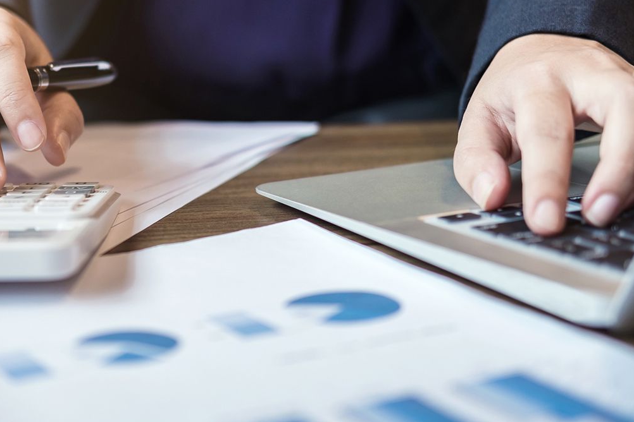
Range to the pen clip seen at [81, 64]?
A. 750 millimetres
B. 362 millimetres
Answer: A.
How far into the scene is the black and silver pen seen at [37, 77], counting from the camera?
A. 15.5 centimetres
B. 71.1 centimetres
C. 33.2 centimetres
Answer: B.
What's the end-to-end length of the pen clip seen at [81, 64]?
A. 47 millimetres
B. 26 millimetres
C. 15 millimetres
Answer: A.
